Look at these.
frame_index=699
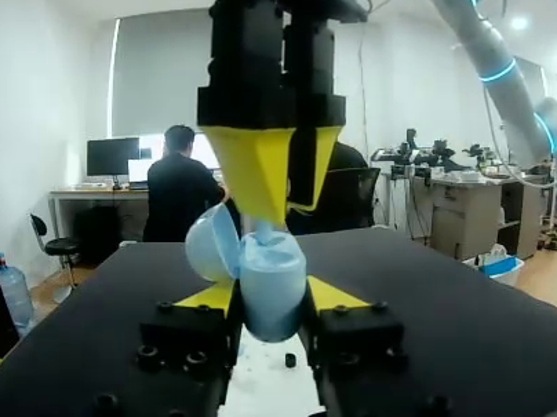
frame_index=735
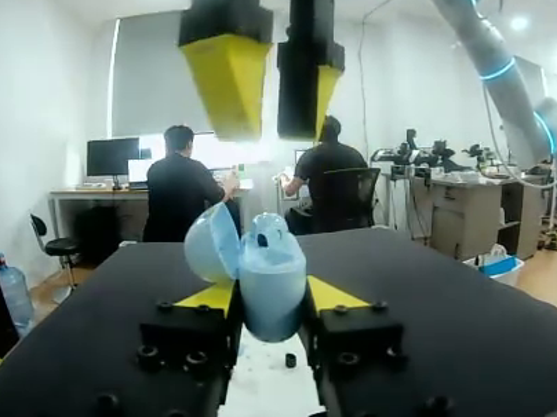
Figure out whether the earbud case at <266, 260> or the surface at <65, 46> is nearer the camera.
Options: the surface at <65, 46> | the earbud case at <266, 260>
the earbud case at <266, 260>
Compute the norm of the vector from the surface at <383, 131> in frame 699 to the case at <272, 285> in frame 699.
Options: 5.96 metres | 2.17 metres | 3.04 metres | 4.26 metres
3.04 metres
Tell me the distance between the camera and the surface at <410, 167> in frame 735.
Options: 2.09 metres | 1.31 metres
2.09 metres
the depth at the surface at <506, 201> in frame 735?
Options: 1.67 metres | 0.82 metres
1.67 metres
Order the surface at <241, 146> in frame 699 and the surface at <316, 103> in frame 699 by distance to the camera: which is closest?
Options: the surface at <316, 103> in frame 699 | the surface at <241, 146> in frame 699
the surface at <241, 146> in frame 699
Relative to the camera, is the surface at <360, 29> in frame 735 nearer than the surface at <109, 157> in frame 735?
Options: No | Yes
No
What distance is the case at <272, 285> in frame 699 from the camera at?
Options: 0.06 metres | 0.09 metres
0.09 metres
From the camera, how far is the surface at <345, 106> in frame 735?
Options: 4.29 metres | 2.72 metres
2.72 metres
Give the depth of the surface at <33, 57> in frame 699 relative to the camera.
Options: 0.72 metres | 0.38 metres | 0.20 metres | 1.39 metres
1.39 metres
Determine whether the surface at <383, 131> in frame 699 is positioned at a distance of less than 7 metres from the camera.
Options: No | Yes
Yes
